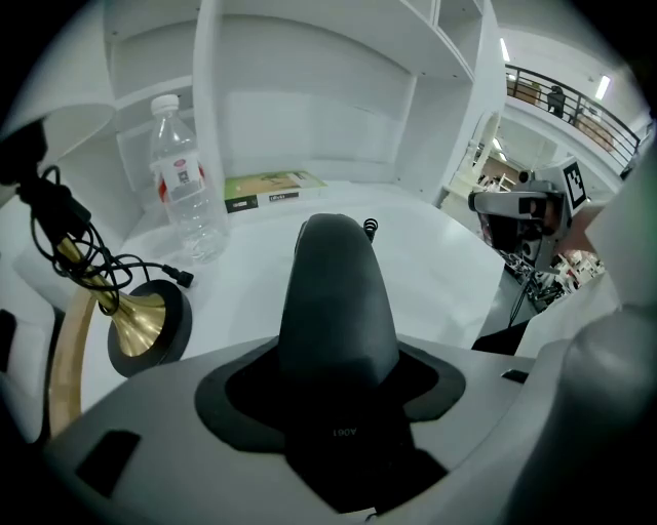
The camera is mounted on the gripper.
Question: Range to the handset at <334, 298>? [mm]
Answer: ~88 millimeters

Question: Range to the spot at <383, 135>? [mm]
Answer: ~492 millimeters

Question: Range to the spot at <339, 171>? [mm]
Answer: ~509 millimeters

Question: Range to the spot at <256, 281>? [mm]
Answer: ~195 millimeters

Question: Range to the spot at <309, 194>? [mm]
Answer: ~346 millimeters

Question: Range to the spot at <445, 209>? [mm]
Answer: ~1122 millimeters

